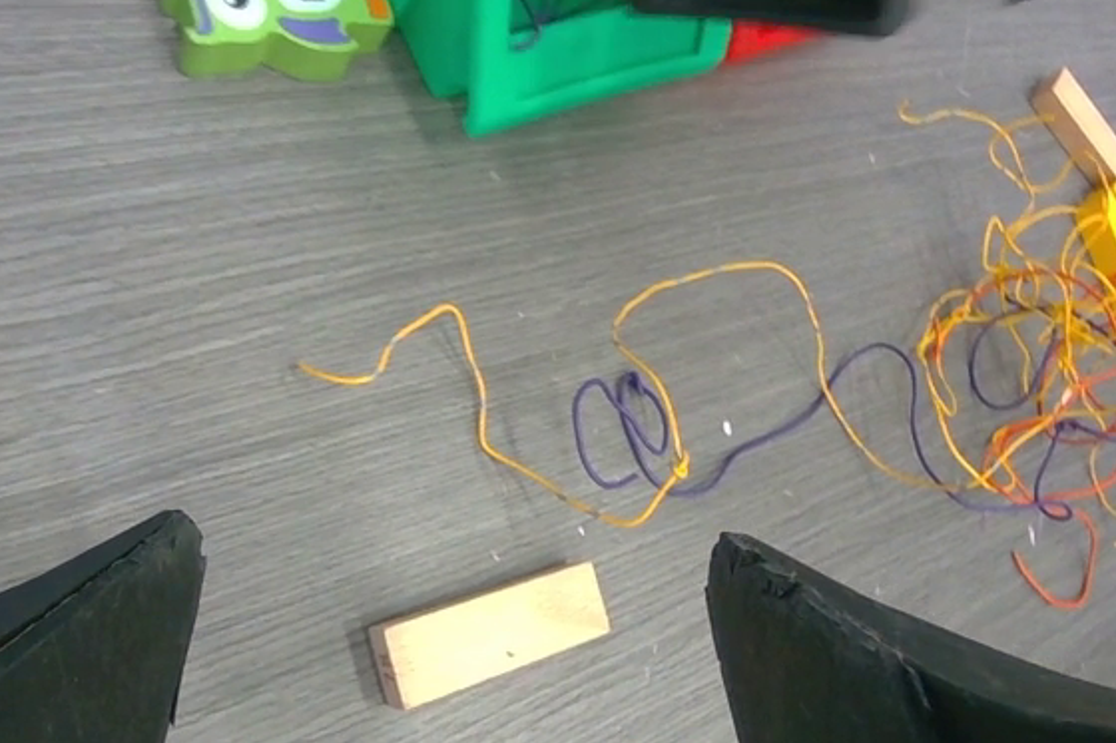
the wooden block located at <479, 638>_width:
2.5 centimeters
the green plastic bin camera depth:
29.3 centimeters
